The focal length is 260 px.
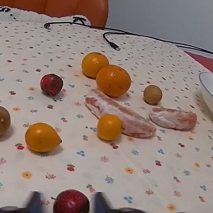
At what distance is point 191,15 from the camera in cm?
125.7

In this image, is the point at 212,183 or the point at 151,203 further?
the point at 212,183

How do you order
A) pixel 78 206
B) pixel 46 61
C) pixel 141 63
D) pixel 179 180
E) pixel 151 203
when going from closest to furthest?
1. pixel 78 206
2. pixel 151 203
3. pixel 179 180
4. pixel 46 61
5. pixel 141 63

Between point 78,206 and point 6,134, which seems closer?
point 78,206

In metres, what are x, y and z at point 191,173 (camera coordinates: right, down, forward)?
(0.090, 0.066, 0.248)

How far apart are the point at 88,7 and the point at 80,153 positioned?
0.815 m

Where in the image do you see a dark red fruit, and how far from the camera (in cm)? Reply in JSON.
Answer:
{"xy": [71, 208], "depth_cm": 14.7}

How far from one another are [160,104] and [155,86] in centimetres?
3.0

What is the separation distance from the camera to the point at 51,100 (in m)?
0.281

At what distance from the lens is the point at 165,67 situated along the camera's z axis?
53.1 centimetres

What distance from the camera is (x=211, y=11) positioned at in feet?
3.767

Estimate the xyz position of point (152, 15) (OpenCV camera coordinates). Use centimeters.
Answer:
(29.6, -56.6, 150.7)

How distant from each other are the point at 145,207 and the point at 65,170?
72 millimetres

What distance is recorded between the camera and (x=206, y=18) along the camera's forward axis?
118.1 cm

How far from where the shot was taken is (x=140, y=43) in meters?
0.640

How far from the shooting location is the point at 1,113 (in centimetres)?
19.9

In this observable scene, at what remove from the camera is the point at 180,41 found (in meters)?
1.332

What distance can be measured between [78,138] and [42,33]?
322mm
